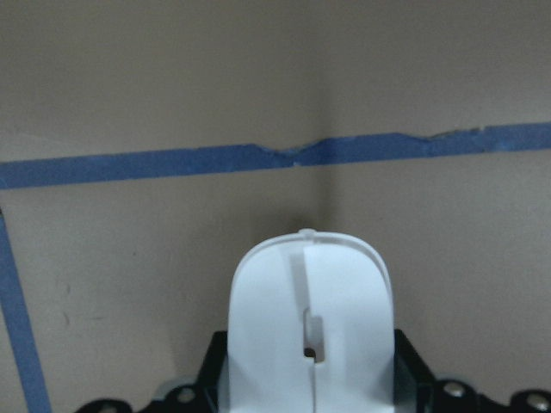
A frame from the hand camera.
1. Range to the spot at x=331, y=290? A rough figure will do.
Around 14 centimeters.
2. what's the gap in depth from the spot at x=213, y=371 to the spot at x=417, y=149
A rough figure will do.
About 3 centimeters further away.
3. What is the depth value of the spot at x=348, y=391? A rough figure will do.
The spot at x=348, y=391 sits about 14 centimeters away.
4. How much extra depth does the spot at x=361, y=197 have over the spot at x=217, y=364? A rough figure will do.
Something like 3 centimeters.
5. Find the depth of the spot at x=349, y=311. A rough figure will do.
Close to 14 centimeters.
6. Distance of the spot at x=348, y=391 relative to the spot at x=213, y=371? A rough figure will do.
Best guess: 5 centimeters.
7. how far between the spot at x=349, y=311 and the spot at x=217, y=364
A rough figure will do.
I get 5 centimeters.
